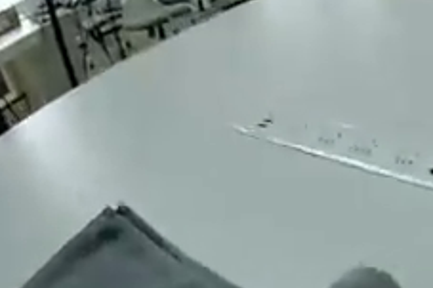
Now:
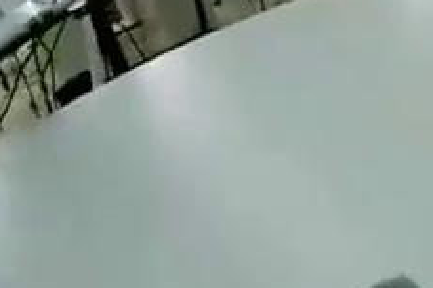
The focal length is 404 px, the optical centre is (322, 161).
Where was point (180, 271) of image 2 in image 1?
[31, 231]
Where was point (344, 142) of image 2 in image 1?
[122, 152]
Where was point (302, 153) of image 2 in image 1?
[99, 162]
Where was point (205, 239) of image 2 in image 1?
[44, 214]
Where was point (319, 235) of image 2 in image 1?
[98, 200]
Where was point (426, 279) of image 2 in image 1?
[144, 210]
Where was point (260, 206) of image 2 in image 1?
[73, 193]
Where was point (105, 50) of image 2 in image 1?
out of view
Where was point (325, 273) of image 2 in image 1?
[97, 216]
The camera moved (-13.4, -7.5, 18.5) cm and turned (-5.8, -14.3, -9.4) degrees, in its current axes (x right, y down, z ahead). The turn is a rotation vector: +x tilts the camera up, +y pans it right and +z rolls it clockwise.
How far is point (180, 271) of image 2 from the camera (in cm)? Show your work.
Same point in image 1: (31, 231)
Lens distortion: too large to triangulate
Depth by eye: about 22.8 cm
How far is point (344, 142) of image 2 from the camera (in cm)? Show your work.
Same point in image 1: (122, 152)
Lens distortion: too large to triangulate
Depth by eye: about 30.4 cm
